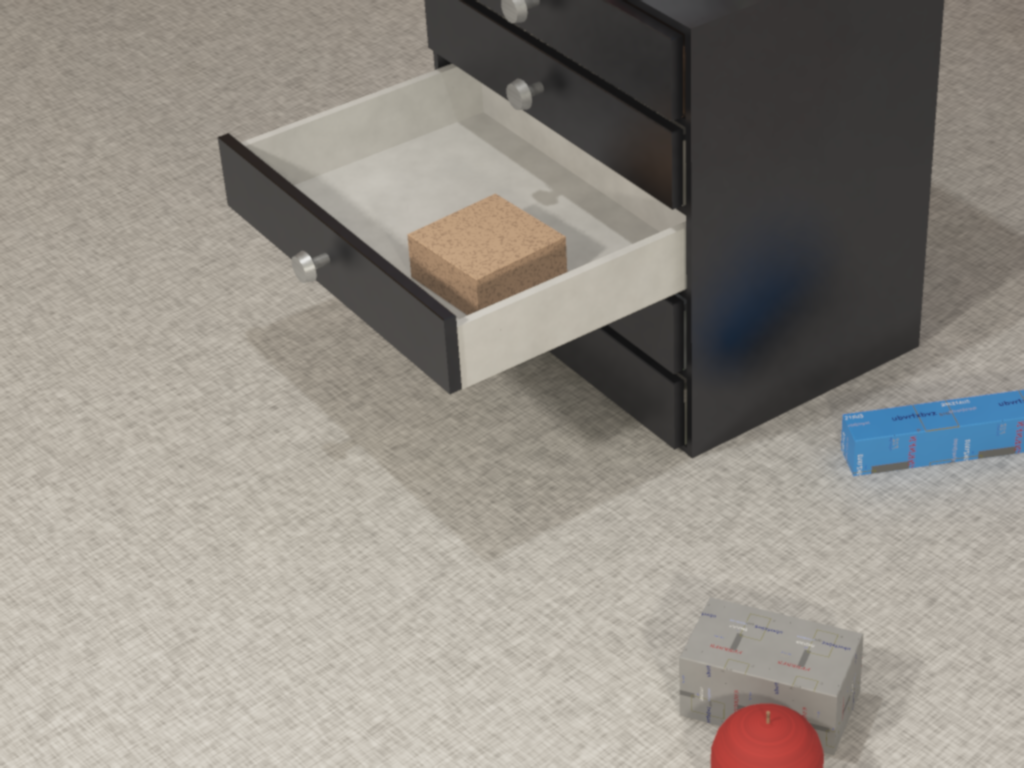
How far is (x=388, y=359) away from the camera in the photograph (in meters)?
2.112

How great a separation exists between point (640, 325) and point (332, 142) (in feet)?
1.140

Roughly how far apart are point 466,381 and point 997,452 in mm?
502

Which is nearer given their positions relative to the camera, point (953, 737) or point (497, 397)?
point (953, 737)

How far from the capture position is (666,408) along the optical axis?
76.60 inches

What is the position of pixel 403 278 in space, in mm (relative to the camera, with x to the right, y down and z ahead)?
(-88, -85, 1770)

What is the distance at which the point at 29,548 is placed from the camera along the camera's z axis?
1.912 m

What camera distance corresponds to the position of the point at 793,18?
1.771m

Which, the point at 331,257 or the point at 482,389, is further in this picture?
the point at 482,389

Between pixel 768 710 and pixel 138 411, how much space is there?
74.2cm

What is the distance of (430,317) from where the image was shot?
1738 mm

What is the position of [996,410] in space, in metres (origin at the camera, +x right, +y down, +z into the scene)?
(0.428, 0.023, 1.933)

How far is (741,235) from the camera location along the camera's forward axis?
1860 mm

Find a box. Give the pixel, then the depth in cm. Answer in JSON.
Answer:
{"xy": [485, 254], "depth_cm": 184.1}

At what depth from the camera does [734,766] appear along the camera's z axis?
1583mm

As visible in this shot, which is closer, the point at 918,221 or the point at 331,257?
the point at 331,257

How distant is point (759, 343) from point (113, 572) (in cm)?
59.9

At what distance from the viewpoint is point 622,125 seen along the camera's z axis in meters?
1.827
